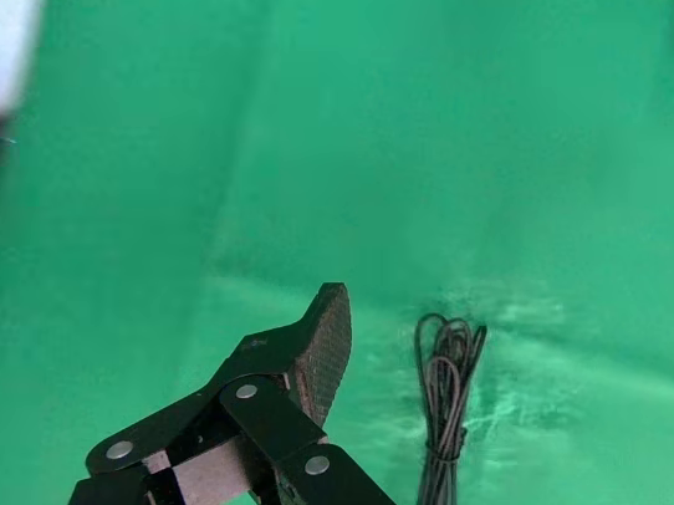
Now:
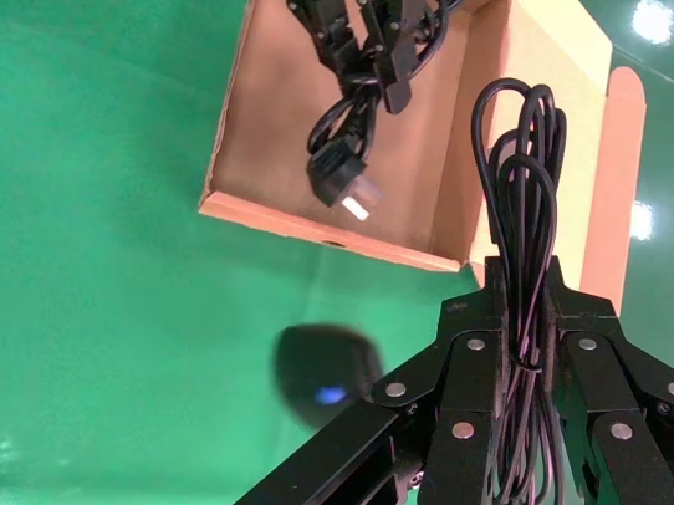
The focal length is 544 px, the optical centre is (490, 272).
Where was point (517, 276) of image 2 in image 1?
moved
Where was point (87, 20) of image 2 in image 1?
out of view
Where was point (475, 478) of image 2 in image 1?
on the gripper
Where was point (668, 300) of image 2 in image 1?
out of view
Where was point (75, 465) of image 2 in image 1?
[601, 335]
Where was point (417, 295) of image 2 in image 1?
out of view
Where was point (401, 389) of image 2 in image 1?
on the gripper
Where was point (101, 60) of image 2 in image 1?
out of view
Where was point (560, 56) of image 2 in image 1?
out of view
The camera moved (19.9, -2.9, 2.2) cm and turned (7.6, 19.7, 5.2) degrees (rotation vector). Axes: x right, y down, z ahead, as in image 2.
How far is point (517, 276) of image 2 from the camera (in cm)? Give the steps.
Same point in image 1: it moved, so can't triangulate
Depth by eye ≈ 14.3 cm
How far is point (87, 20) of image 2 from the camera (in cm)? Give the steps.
Same point in image 1: out of view, so can't triangulate
Depth by eye ≈ 32.5 cm
